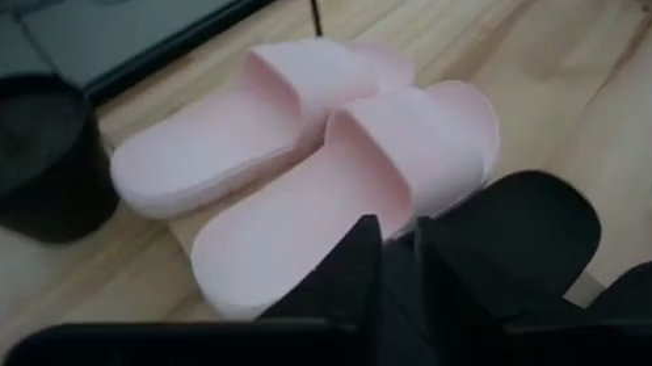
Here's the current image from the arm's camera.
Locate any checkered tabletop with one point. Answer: not in this picture
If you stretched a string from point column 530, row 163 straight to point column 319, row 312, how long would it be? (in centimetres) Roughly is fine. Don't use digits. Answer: thirty-nine centimetres
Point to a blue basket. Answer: no blue basket in view
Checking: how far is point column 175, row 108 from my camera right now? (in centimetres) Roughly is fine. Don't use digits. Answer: forty-six centimetres
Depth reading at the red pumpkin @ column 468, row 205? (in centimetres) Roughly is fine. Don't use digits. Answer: can't see any red pumpkin
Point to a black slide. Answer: column 528, row 222
